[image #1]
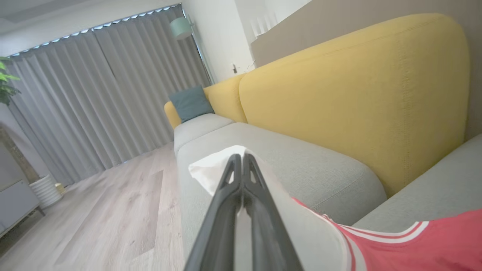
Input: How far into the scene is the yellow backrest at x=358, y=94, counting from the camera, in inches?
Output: 19.9
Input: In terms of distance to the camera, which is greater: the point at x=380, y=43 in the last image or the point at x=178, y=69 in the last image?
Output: point at x=178, y=69 in the last image
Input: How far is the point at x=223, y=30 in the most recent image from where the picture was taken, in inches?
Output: 75.7
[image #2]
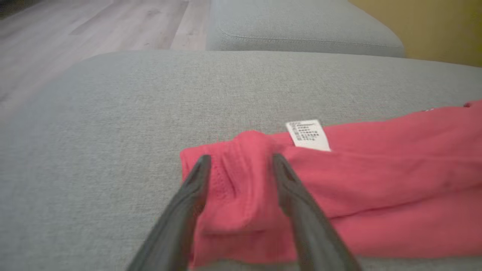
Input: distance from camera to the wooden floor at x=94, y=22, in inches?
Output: 52.2
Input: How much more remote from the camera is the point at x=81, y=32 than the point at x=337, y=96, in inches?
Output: 39.2
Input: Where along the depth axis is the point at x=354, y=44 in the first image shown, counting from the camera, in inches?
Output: 19.6
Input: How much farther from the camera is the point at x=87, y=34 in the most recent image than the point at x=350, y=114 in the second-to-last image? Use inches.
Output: 24.8
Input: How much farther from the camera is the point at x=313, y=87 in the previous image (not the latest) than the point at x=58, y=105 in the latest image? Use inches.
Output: 17.9
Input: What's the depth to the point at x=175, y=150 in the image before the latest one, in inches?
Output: 59.3
